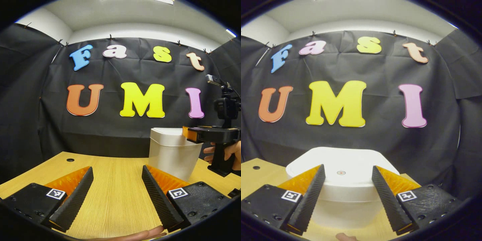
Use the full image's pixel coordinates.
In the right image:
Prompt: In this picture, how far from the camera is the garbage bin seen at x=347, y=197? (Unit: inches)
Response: 4.9

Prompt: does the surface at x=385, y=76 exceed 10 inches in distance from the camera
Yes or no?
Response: yes

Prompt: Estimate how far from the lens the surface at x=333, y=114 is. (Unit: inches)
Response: 22.9

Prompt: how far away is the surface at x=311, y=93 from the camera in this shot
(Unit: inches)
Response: 23.0

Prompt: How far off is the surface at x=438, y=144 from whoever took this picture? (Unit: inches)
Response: 22.8

